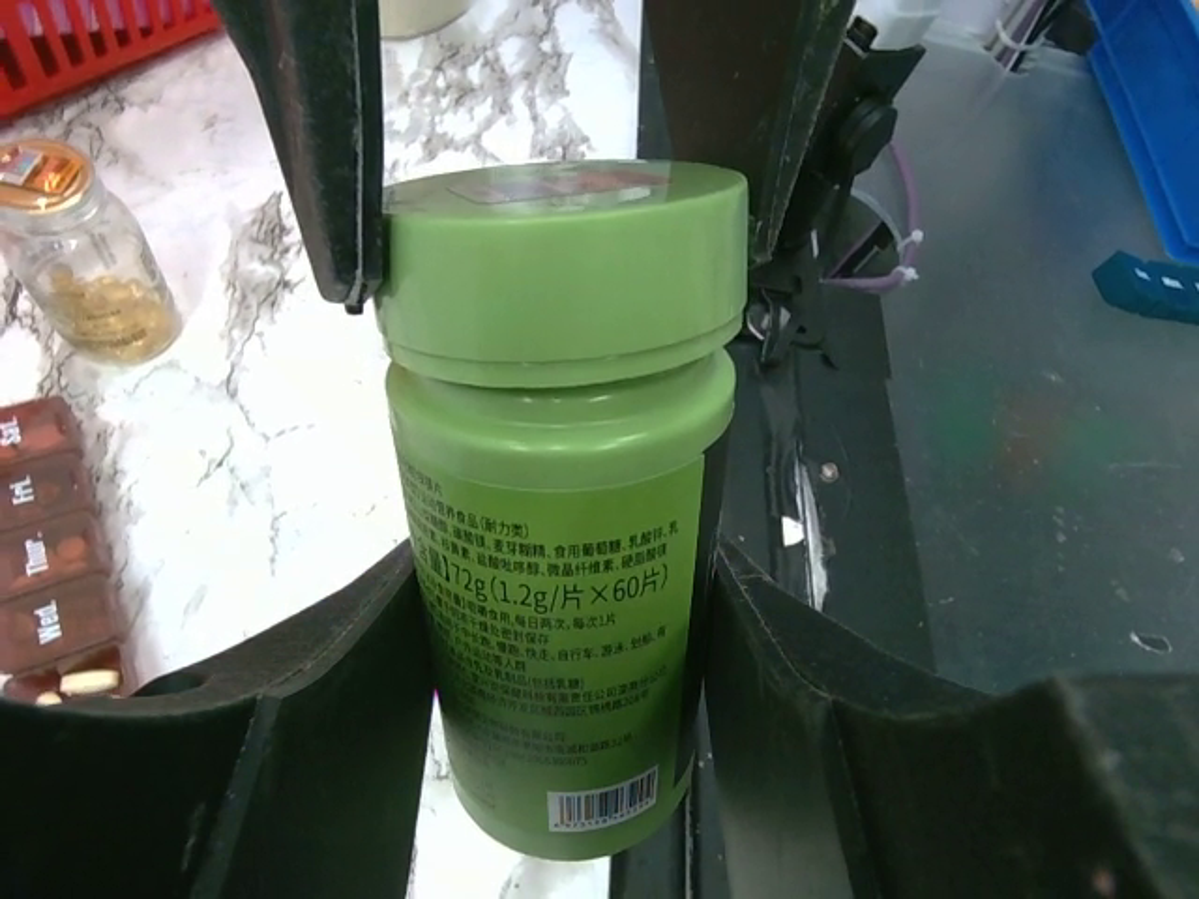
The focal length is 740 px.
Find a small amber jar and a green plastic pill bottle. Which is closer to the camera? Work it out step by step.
Small amber jar: at (72, 242), depth ≈ 28.4 cm
Green plastic pill bottle: at (564, 298), depth ≈ 7.5 cm
Compare the depths: 7.5 < 28.4
Closer to the camera: green plastic pill bottle
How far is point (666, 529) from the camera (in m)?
0.095
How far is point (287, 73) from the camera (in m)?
0.067
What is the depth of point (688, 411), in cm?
8.9
